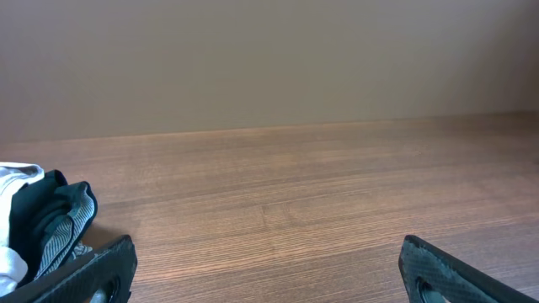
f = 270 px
Compute the distance from the fingertips to the white garment at pixel (19, 173). Roughly is fine.

33 centimetres.

Should the hand be moved left or right to match up with the cloth at pixel (55, 205)?

Left.

How far forward is the cloth at pixel (55, 205), measured from the fingertips along where the gripper points? Roughly is fine.

15 centimetres.

